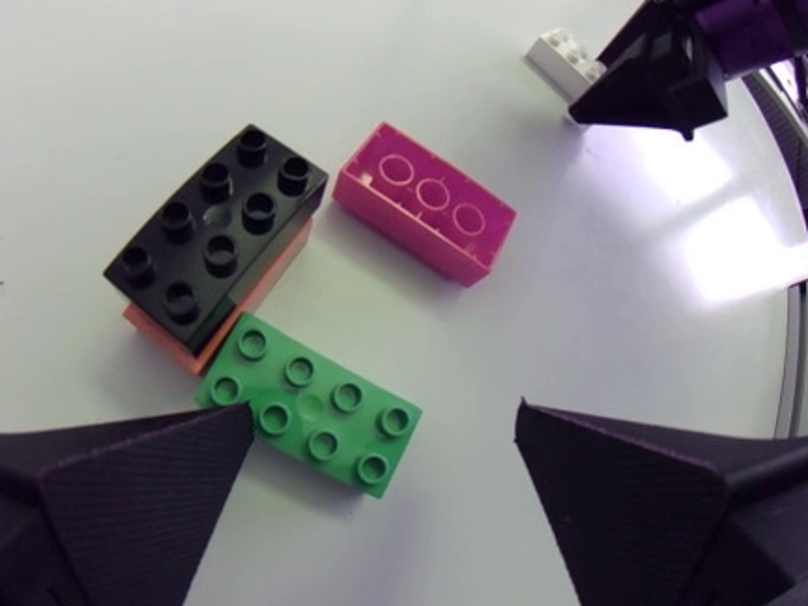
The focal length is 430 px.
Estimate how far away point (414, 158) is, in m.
0.15
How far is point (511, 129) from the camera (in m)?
0.20
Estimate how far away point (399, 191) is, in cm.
14.9
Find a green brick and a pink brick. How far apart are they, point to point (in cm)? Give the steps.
Green brick: at (331, 419), depth ≈ 12.1 cm
Pink brick: at (410, 195), depth ≈ 15.0 cm
Offset in the image plane ≈ 7.7 cm
Depth offset = 15.0 − 12.1 = 2.9 cm
Total distance = √(offset in the image plane² + depth offset²) = √(7.7² + 2.9²) = 8.2 cm
